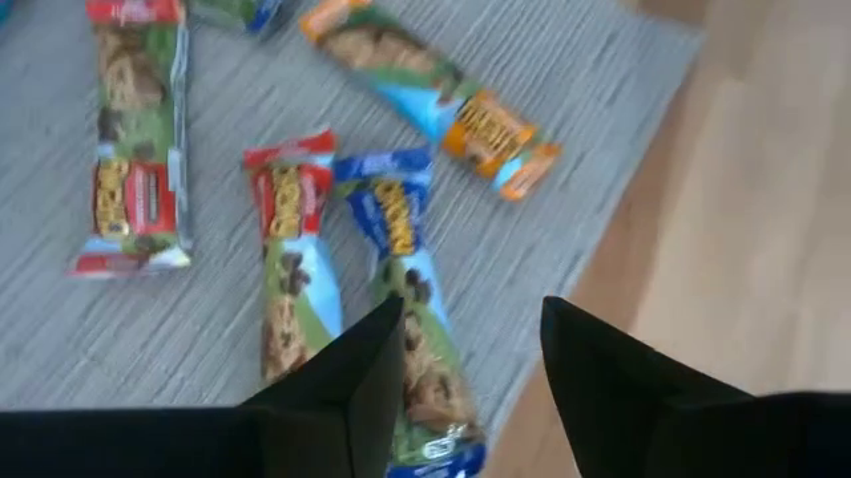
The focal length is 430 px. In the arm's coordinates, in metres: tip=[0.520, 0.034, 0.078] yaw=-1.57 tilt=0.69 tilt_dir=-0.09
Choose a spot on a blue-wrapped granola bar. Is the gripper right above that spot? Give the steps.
Blue-wrapped granola bar: pixel (404, 287)
Going straight down, the gripper lands at: (445, 340)
Gap right in the picture ≈ -0.016 m
Gap up in the picture ≈ 0.019 m
Picture right, in the arm's axes = (cos(yaw), sin(yaw)) = (cos(-1.57), sin(-1.57)) = (0.001, -1.000)
Picture up, in the arm's axes = (-sin(yaw), cos(yaw)) = (1.000, 0.001)
Move = gap right * picture right + gap up * picture up = -0.016 * (0.001, -1.000) + 0.019 * (1.000, 0.001) = (0.019, 0.016) m
New position = tip + move = (0.520, 0.034) + (0.019, 0.016) = (0.539, 0.050) m
Length of the move = sqrt(0.019^2 + 0.016^2) = 0.025 m
Lined up (within 0.02 m)? 0.025 >= 0.02, so no
